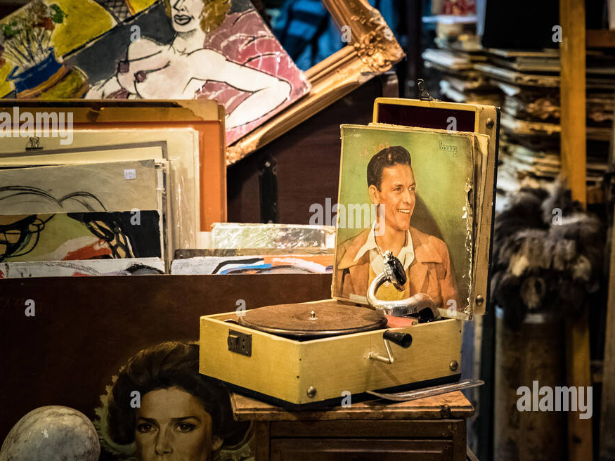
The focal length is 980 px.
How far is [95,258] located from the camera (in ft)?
7.29

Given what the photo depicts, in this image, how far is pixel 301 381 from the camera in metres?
1.69

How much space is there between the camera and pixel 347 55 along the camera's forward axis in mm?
2625

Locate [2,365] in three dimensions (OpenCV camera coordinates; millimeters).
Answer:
(-628, 278, 2036)

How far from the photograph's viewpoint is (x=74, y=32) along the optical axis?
260cm

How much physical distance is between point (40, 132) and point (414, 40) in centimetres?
247

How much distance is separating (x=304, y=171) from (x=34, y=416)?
1.08m

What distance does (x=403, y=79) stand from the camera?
4532mm

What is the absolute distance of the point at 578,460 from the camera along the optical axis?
3.51 metres

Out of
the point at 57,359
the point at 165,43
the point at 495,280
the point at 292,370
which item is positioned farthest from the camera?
the point at 495,280

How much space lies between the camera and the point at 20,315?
2024 mm

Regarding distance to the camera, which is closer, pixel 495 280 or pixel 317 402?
pixel 317 402

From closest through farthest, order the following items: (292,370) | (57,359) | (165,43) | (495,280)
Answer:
(292,370), (57,359), (165,43), (495,280)

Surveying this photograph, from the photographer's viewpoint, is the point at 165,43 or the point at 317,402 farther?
the point at 165,43

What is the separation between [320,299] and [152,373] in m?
0.39

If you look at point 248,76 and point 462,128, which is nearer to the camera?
point 462,128

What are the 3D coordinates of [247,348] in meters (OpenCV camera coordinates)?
(-0.11, 0.22, 1.79)

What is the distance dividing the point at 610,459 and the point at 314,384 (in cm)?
208

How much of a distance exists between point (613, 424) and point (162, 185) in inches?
78.2

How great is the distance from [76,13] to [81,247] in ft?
2.38

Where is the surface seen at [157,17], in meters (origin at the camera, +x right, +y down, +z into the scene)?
(-0.39, -0.56, 2.61)

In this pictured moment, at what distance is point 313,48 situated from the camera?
420 centimetres

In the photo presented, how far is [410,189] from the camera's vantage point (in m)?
1.97
